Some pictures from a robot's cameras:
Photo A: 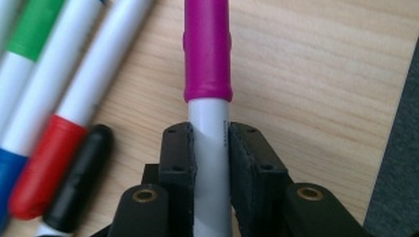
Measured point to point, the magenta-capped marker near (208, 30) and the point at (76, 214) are 9.2 cm apart.
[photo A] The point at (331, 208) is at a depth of 6.6 cm.
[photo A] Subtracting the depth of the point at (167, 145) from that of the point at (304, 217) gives -2.2 cm.
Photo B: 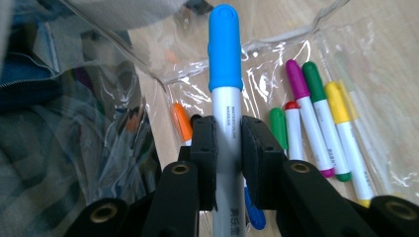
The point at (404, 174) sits 22.8 cm from the camera.
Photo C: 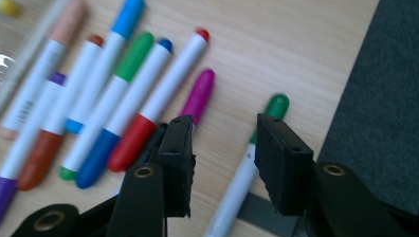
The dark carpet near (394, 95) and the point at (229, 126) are 95.2 cm apart.
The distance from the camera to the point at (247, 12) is 21.1 cm.
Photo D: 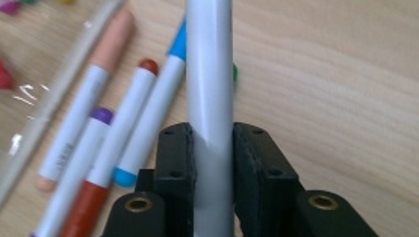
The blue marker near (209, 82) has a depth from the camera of 11.3 cm.
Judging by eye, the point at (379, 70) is 22.0 cm from the camera.
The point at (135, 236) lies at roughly 6.0 cm from the camera.
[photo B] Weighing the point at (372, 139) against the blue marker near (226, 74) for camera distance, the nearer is the blue marker near (226, 74).
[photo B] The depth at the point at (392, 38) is 24.6 cm.
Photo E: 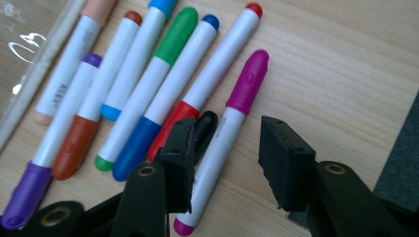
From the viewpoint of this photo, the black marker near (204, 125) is 14.5 cm away.
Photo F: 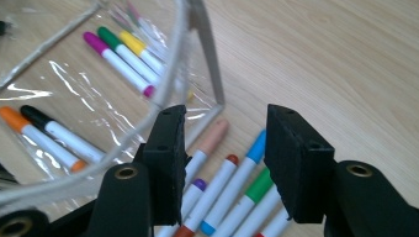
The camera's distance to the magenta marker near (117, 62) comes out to 33.3 cm.
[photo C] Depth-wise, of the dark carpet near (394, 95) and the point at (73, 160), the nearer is the point at (73, 160).
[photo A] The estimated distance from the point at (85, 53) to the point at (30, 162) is 5.8 cm.
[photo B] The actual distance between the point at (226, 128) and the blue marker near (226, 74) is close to 3.0 cm.
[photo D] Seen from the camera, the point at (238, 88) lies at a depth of 22.3 cm.
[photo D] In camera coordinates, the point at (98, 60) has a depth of 21.8 cm.
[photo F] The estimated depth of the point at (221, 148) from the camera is 31.1 cm.
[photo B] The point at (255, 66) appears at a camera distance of 25.8 cm.
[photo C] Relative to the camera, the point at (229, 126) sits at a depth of 19.0 cm.
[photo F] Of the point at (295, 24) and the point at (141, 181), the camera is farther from the point at (295, 24).
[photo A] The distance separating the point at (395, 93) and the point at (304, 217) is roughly 10.6 cm.
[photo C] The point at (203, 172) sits 18.4 cm from the camera.
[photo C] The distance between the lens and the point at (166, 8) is 21.2 cm.
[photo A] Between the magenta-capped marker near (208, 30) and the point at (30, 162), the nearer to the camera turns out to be the magenta-capped marker near (208, 30).
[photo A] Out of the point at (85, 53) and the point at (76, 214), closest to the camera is the point at (76, 214).
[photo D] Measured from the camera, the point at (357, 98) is 21.6 cm away.
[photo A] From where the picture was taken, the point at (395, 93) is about 14.0 cm away.
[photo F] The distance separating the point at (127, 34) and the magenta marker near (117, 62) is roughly 4.3 cm.
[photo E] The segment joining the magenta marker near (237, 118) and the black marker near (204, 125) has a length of 2.2 cm.
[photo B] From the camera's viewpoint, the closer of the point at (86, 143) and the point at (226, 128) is the point at (226, 128).
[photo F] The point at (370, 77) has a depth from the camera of 34.3 cm.
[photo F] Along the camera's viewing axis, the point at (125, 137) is 31.4 cm out.
